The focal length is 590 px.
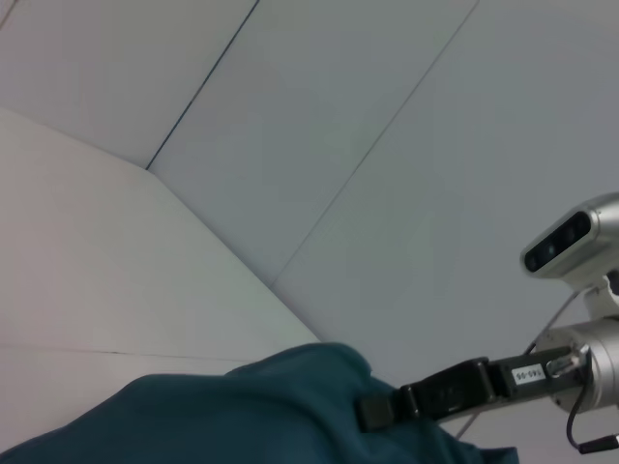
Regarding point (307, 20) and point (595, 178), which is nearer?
point (595, 178)

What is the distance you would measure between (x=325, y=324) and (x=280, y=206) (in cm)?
22.1

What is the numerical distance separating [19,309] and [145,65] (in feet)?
2.188

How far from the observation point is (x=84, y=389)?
429 mm

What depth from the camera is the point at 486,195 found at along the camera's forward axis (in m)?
0.841

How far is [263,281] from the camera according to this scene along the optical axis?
100.7 cm

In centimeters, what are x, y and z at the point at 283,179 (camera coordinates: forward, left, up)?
(102.1, 3.3, 9.9)

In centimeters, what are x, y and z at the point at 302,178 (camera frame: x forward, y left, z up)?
(100.2, 0.1, 9.9)

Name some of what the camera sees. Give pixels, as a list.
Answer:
- lifted shirt (243, 407)

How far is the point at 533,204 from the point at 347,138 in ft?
1.023

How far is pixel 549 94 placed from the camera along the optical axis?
2.688 ft

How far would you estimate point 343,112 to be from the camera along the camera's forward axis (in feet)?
3.215

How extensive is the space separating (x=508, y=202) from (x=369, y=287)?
0.236 meters

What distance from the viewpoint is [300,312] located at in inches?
37.78

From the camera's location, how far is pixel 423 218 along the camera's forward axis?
0.883 metres

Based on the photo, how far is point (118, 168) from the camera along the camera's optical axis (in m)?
1.031

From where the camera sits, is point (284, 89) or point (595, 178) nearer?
point (595, 178)

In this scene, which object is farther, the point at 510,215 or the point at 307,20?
the point at 307,20
